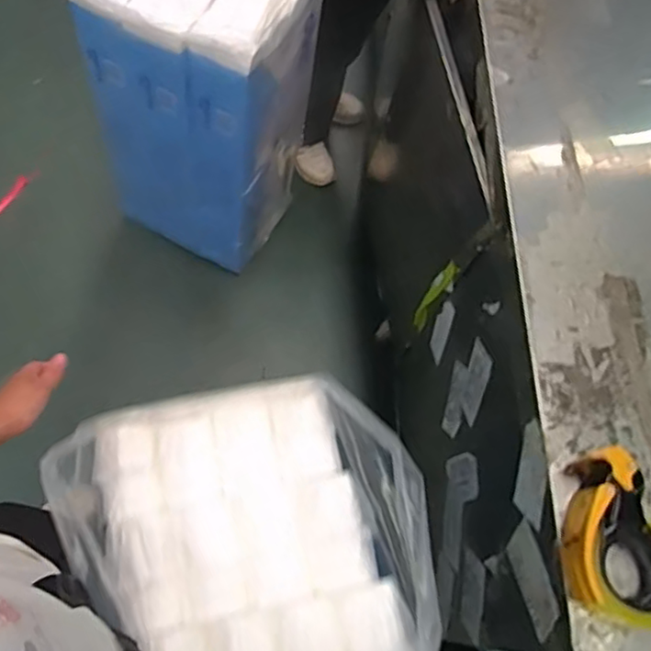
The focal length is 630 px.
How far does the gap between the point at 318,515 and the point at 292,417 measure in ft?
0.392

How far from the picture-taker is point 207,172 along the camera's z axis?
1.347 metres

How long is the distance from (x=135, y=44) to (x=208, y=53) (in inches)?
6.58

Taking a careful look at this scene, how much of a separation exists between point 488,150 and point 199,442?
651mm

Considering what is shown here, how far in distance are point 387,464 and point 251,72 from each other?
0.692 metres

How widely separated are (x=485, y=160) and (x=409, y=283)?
619mm

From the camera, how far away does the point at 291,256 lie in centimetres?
174.8

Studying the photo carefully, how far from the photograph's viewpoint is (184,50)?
3.391 feet

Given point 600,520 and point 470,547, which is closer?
point 600,520

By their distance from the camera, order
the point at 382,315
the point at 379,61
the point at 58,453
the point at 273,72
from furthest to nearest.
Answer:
the point at 379,61
the point at 382,315
the point at 273,72
the point at 58,453

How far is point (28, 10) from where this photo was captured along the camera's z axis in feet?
6.471

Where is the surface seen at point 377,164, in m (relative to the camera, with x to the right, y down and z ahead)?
(0.127, -0.437, 1.701)

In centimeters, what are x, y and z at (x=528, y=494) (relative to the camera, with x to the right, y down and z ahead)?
(24.9, 21.1, 86.4)

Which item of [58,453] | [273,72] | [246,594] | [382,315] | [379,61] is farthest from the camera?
[379,61]

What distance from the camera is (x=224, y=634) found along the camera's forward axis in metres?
0.706

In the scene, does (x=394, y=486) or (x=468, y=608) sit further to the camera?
(x=468, y=608)

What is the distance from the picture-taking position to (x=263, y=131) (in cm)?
125.8

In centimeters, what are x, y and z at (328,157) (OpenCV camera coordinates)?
(-0.4, -47.8, 175.9)

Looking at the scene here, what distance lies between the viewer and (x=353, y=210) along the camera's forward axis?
70.09 inches

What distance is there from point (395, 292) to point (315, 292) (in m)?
0.211

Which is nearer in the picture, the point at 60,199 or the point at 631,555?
the point at 631,555

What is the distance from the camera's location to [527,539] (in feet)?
2.788

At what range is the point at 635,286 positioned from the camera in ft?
3.031
